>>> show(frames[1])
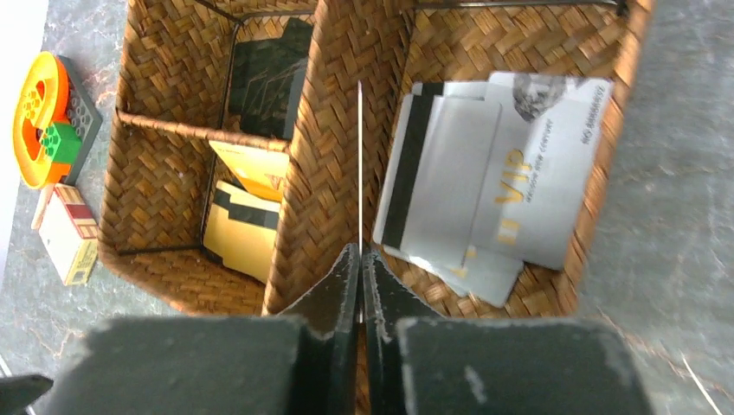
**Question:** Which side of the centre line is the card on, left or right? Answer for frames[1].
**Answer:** Right.

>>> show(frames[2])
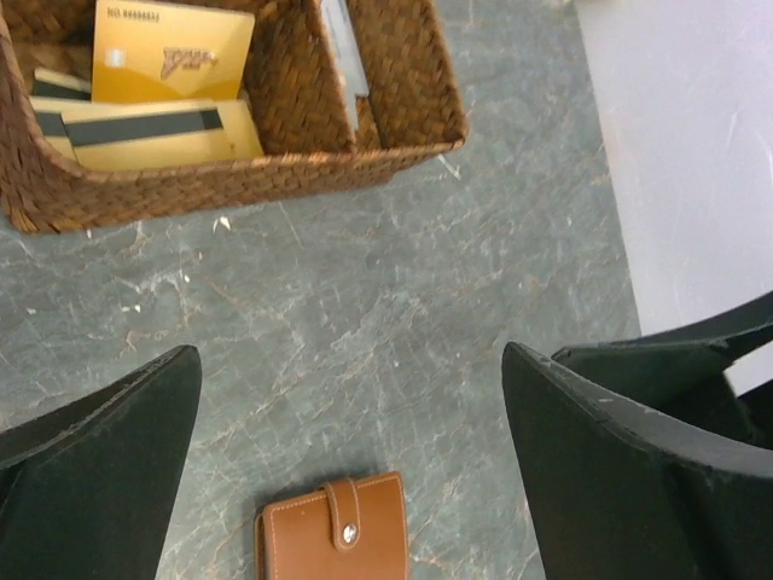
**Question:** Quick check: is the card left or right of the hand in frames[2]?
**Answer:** Left.

